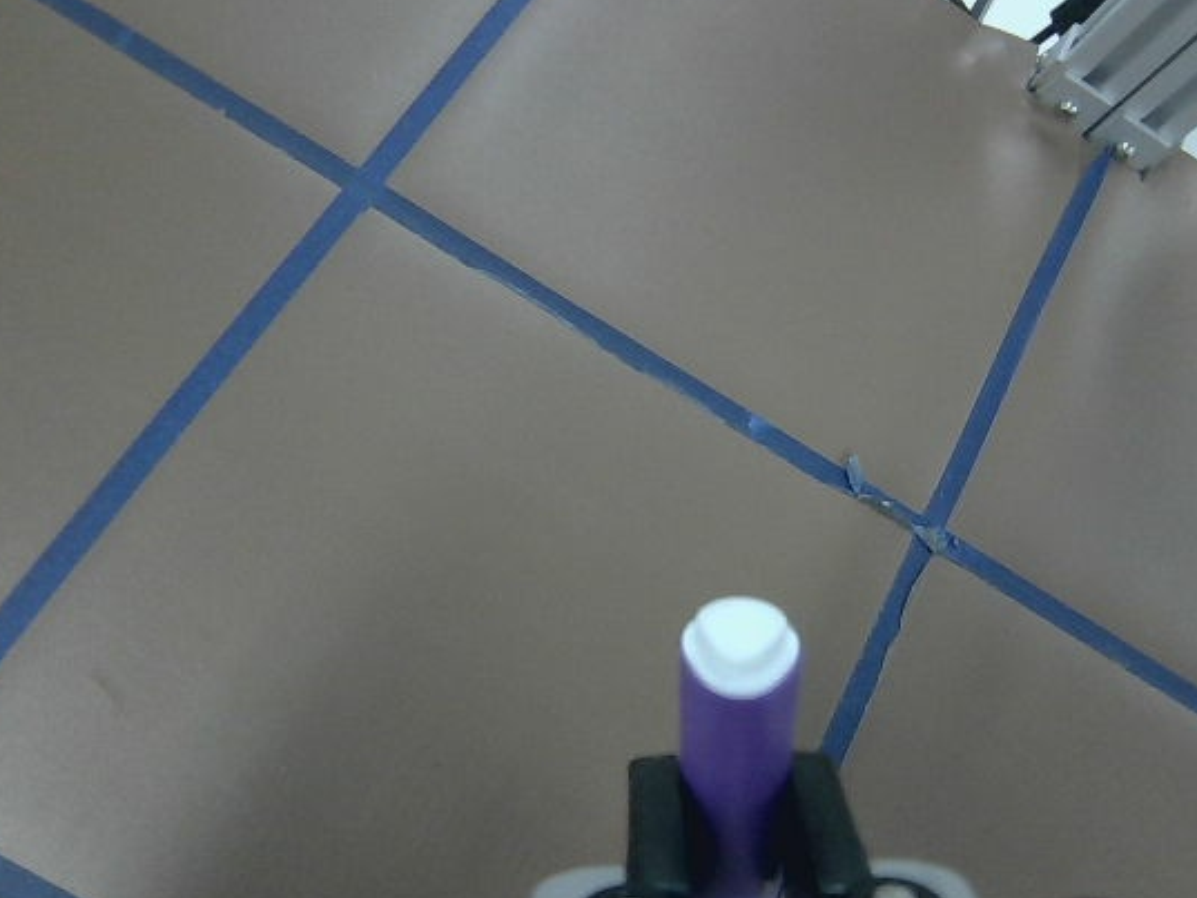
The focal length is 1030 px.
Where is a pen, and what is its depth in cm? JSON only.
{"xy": [732, 725], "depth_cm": 13.4}
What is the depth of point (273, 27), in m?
0.383
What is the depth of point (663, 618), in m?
0.356
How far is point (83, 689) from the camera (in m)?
0.304
